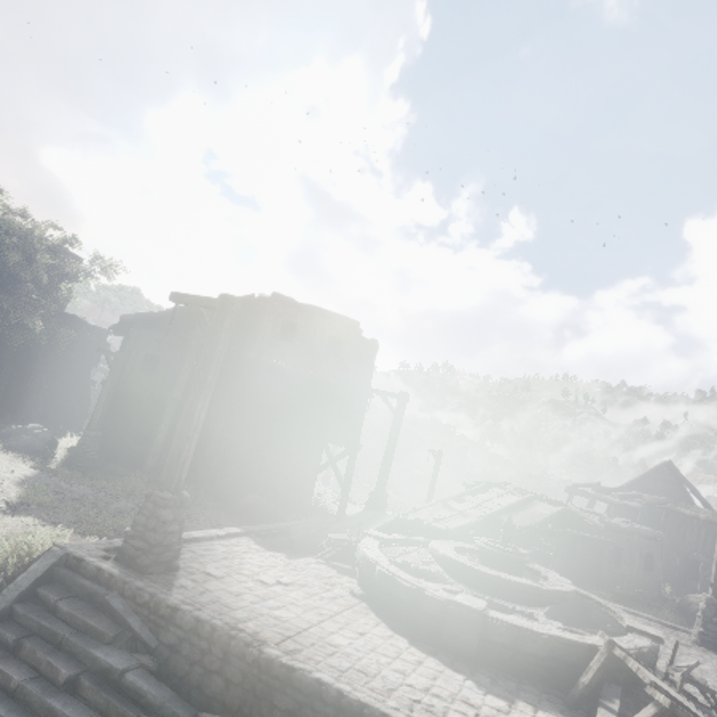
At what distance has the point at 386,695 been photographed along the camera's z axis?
6.39m

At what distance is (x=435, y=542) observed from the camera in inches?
450

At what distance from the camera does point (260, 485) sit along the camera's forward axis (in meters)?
24.4

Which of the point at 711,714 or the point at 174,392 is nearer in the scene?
the point at 711,714

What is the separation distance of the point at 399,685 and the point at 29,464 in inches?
718

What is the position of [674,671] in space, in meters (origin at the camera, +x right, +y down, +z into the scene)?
(5.39, 5.34, 8.53)

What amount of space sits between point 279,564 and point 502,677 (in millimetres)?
4840

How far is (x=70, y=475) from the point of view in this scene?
20.2 metres

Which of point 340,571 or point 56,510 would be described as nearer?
point 340,571

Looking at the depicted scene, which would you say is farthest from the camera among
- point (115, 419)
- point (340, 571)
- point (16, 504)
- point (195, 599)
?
point (115, 419)

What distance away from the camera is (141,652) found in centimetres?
712

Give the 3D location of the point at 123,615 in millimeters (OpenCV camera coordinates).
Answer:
(-3294, 3638, 7336)

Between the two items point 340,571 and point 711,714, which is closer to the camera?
point 711,714

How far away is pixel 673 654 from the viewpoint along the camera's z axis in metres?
8.62

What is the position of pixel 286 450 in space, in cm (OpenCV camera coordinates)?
(-350, 454, 2513)

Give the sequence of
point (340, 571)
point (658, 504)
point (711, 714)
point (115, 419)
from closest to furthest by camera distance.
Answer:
point (711, 714) < point (340, 571) < point (115, 419) < point (658, 504)

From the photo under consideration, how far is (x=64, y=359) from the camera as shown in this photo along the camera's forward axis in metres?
30.0

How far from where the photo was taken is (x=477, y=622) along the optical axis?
26.8 ft

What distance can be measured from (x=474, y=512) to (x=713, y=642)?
1645 centimetres

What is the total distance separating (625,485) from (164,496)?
1555 inches

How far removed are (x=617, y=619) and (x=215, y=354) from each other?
33.0 ft

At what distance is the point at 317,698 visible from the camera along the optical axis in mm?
6093

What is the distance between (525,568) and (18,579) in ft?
32.4
